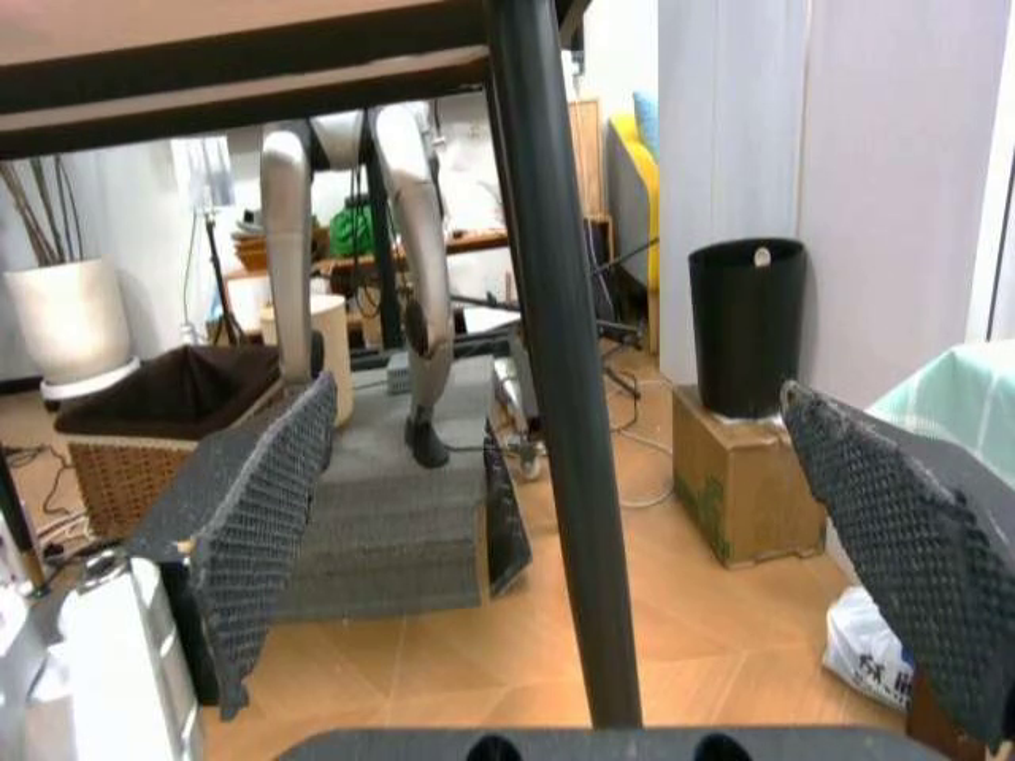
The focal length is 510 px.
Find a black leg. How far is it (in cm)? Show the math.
Pixel: (551, 262)
Edges: (533, 367), (598, 358)
Size in pixels = sqrt((598 - 533)**2 + (367 - 358)**2) = 66 px
Actual size ~ 4.5 cm
Depth = focal length * actual size / size in pixels = 510 * 4.5 / 66 = 34.8 cm
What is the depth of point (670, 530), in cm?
110.9
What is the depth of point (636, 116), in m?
2.146
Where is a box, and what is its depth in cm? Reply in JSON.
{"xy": [738, 476], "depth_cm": 94.6}
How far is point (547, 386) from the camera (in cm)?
35.8
